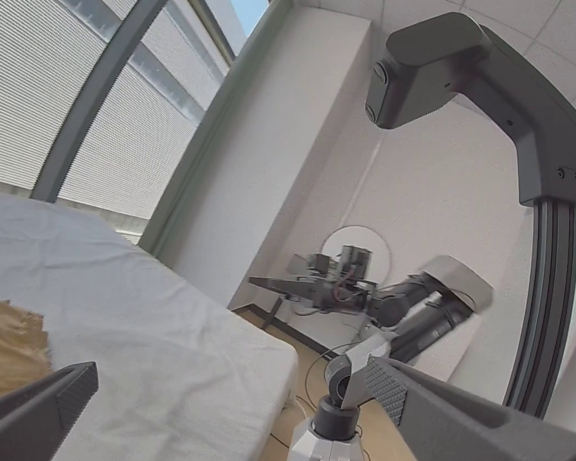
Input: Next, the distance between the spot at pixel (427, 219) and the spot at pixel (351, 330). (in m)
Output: Somewhere around 1.275 metres.
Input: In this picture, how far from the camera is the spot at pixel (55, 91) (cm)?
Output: Roughly 106.8 centimetres from the viewpoint.
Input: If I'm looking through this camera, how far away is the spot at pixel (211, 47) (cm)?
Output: It's roughly 196.8 centimetres from the lens.
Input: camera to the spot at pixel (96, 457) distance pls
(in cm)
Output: 30.0 centimetres from the camera.
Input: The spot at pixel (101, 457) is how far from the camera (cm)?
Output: Roughly 30.7 centimetres.
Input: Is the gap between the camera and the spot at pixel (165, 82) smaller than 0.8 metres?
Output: no
